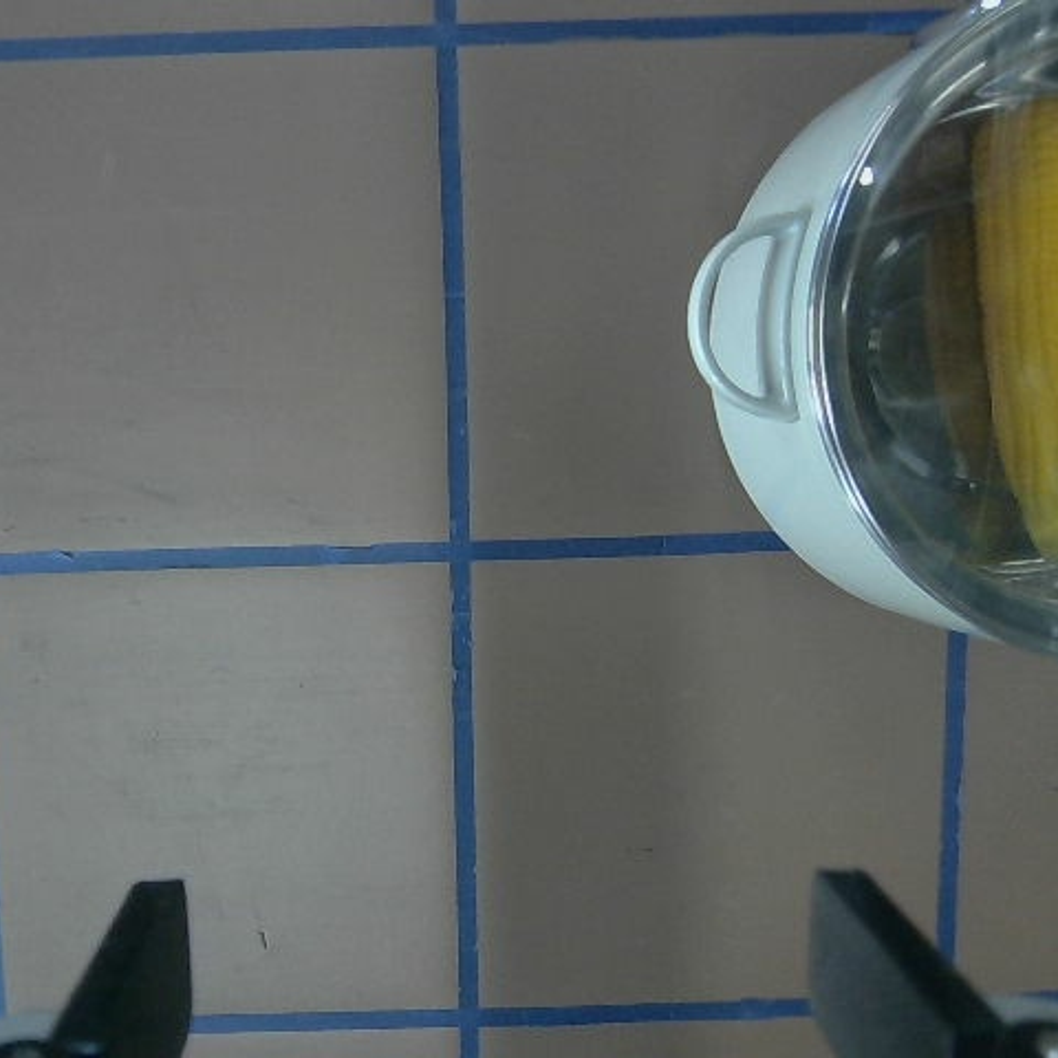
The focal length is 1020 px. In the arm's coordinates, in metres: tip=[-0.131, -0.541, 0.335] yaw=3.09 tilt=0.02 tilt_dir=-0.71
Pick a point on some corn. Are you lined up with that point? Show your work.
Corn: at (1052, 333)
Spot straight below the gripper: (449, 587)
Offset right in the picture: about 0.232 m
Offset up in the picture: about 0.111 m
Picture right, in the arm's axes = (cos(yaw), sin(yaw)) = (cos(3.09), sin(3.09)) = (-0.999, 0.052)
Picture up, in the arm's axes = (-sin(yaw), cos(yaw)) = (-0.052, -0.999)
Move = offset right * picture right + offset up * picture up = 0.232 * (-0.999, 0.052) + 0.111 * (-0.052, -0.999) = (-0.238, -0.099) m
Goal = tip + move = (-0.131, -0.541) + (-0.238, -0.099) = (-0.369, -0.640) m
Length of the move = sqrt((-0.238)^2 + (-0.099)^2) = 0.258 m
Lined up (within 0.02 m)? 0.258 >= 0.02, so no
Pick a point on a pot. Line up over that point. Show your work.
Pot: at (781, 441)
Spot straight below the gripper: (449, 587)
Offset right in the picture: about 0.128 m
Offset up in the picture: about 0.070 m
Picture right, in the arm's axes = (cos(yaw), sin(yaw)) = (cos(3.09), sin(3.09)) = (-0.999, 0.052)
Picture up, in the arm's axes = (-sin(yaw), cos(yaw)) = (-0.052, -0.999)
Move = offset right * picture right + offset up * picture up = 0.128 * (-0.999, 0.052) + 0.070 * (-0.052, -0.999) = (-0.132, -0.063) m
Goal = tip + move = (-0.131, -0.541) + (-0.132, -0.063) = (-0.263, -0.604) m
Length of the move = sqrt((-0.132)^2 + (-0.063)^2) = 0.146 m
Lined up already (within 0.02 m)? 0.146 >= 0.02, so no
